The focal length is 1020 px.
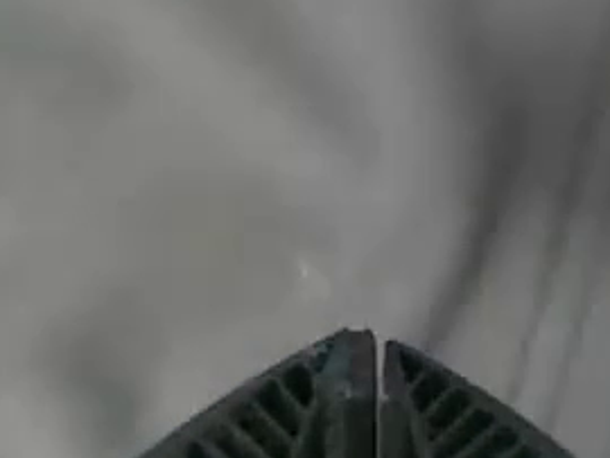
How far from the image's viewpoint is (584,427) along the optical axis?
0.17 meters

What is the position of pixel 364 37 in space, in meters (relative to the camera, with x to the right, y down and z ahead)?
(0.009, -0.030, 0.159)

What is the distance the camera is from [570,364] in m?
0.17

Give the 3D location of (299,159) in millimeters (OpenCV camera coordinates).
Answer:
(-1, -11, 165)

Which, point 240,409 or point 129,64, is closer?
point 240,409

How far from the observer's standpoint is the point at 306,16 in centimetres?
15.9

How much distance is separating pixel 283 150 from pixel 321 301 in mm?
26

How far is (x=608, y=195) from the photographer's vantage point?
0.16 m

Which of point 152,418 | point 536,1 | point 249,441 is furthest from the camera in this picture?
point 152,418

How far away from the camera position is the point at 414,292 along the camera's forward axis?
0.553 feet

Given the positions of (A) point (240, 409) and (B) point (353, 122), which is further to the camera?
(B) point (353, 122)

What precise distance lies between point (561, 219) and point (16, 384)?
9.4cm

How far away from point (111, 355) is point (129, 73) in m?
0.05

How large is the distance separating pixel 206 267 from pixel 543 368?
0.06 m

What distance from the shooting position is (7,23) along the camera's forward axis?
0.537ft

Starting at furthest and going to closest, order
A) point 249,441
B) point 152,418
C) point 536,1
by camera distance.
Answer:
point 152,418 > point 536,1 > point 249,441

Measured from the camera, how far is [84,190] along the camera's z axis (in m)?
0.17

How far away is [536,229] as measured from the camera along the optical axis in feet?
0.54

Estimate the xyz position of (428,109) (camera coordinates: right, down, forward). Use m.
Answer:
(0.019, -0.019, 0.161)

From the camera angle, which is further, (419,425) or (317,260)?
(317,260)

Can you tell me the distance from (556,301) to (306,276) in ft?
0.14

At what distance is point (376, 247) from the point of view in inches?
6.59

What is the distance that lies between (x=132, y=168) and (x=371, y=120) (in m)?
0.04
